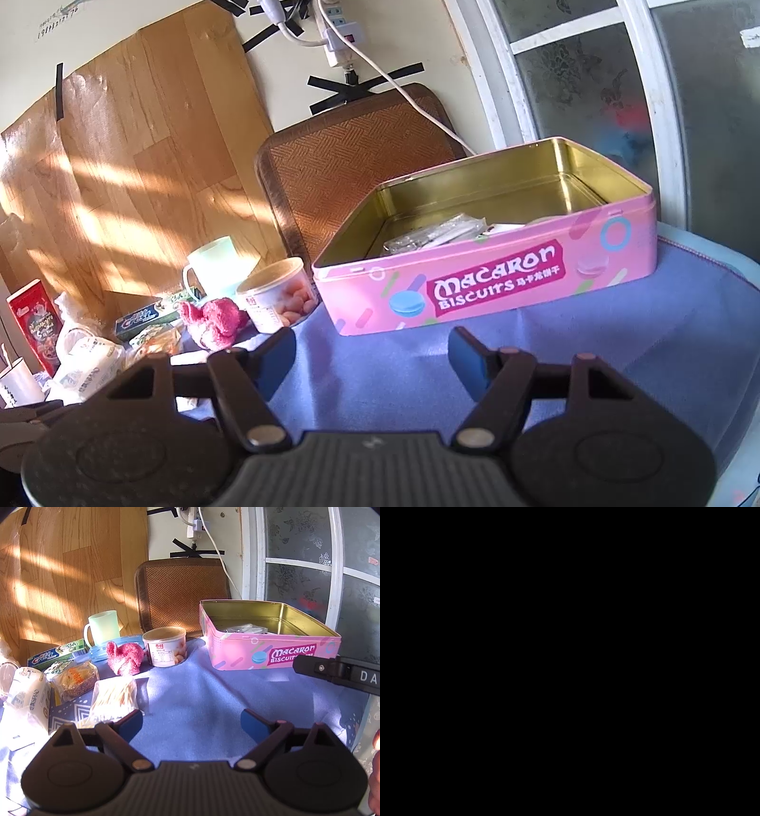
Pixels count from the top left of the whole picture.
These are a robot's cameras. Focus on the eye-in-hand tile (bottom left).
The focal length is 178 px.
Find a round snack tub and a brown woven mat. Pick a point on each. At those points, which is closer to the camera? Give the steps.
Round snack tub: at (165, 647), depth ≈ 31.3 cm
Brown woven mat: at (183, 595), depth ≈ 55.7 cm
Comparison: 31.3 < 55.7
Closer to the camera: round snack tub
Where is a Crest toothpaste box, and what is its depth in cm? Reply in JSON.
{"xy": [57, 653], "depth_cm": 38.9}
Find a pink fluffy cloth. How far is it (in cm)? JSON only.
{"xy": [125, 658], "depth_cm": 29.1}
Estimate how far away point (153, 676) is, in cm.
30.9
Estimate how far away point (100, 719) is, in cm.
20.4
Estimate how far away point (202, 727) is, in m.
0.208
